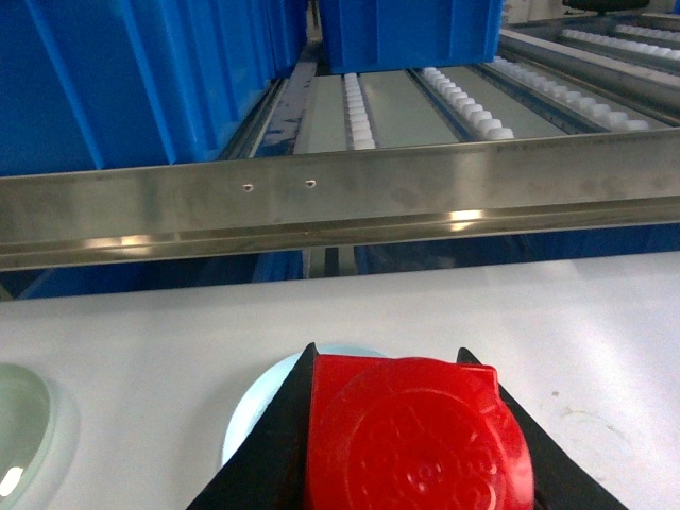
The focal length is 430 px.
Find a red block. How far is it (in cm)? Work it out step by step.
Pixel: (411, 432)
Endpoints: (309, 432), (521, 432)
Size in the image = 521 - 309 = 212 px
Physical size ≈ 3.2 cm
Depth = focal length * physical size / size in the image = 430 * 3.2 / 212 = 6.5 cm
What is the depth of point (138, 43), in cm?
31.0
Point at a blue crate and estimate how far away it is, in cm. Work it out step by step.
Pixel: (369, 34)
Endpoints: (323, 36), (498, 36)
Size in the image = 498 - 323 = 175 px
Physical size ≈ 31.9 cm
Depth = focal length * physical size / size in the image = 430 * 31.9 / 175 = 78.4 cm
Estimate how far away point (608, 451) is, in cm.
34.4
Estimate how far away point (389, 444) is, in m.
0.061
